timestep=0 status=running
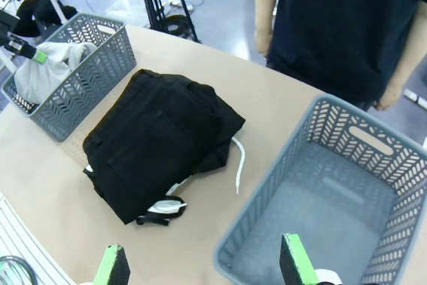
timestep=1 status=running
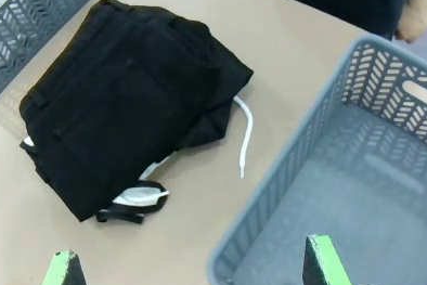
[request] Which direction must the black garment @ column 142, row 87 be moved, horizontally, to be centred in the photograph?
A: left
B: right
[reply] B
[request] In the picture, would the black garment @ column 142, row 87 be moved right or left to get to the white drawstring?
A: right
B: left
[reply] A
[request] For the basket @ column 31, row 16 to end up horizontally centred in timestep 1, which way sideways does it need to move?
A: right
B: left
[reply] A
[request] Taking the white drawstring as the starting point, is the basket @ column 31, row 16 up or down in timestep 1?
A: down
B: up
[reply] B
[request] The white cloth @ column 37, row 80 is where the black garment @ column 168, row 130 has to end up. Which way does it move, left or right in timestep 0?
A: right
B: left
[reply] B
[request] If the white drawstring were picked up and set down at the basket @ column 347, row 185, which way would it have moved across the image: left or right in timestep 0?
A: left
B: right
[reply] B
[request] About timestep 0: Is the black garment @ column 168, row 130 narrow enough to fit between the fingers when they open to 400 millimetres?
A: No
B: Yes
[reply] B
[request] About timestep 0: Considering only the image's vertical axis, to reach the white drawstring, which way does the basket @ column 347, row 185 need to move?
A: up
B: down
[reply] A
